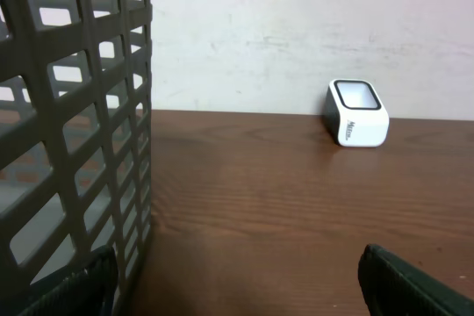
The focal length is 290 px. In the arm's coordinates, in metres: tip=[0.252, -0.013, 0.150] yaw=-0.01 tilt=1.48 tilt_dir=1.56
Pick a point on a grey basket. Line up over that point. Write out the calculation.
Grey basket: pixel (53, 55)
Going straight down, the gripper lands: below the image
Error right in the image ≈ -0.066 m
Error up in the image ≈ 0.037 m
Image right, in the arm's axes = (cos(yaw), sin(yaw)) = (cos(-0.01), sin(-0.01)) = (1.000, -0.010)
Image up, in the arm's axes = (-sin(yaw), cos(yaw)) = (0.010, 1.000)
Move = error right × image right + error up × image up = -0.066 × (1.000, -0.010) + 0.037 × (0.010, 1.000) = (-0.066, 0.038) m
New position = tip + move = (0.252, -0.013) + (-0.066, 0.038) = (0.186, 0.025) m
Length of the move = √((-0.066)² + 0.038²) = 0.076 m
Lined up before the move (within 0.02 m)? 0.076 ≥ 0.02, so no
